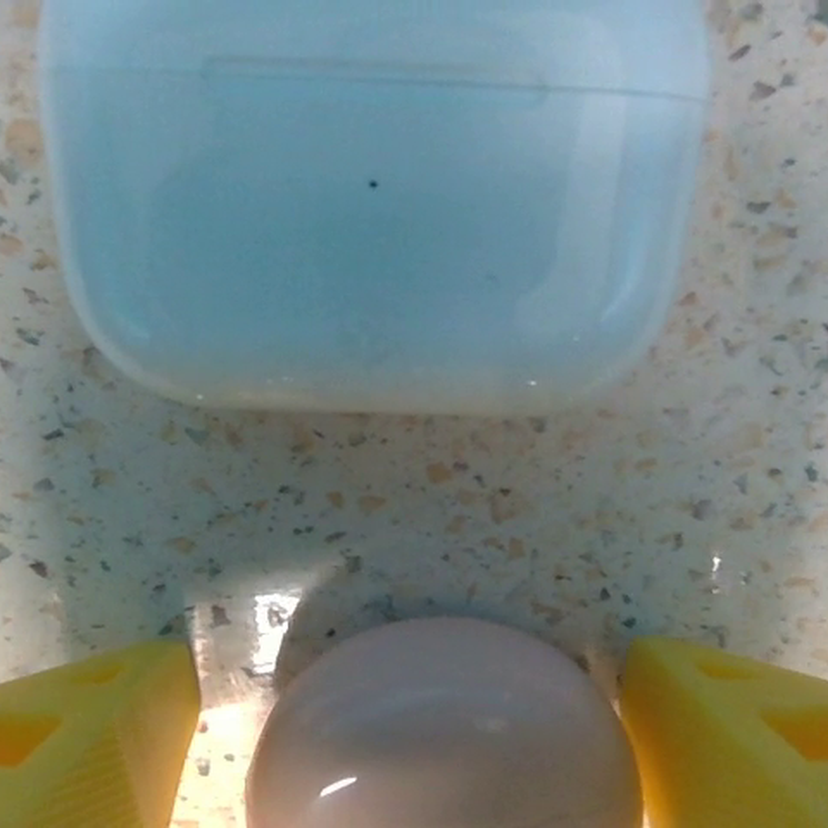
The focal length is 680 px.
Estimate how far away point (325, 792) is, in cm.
7.8
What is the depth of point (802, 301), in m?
0.080
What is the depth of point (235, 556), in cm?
8.8
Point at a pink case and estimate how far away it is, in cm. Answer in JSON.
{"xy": [444, 733], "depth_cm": 7.5}
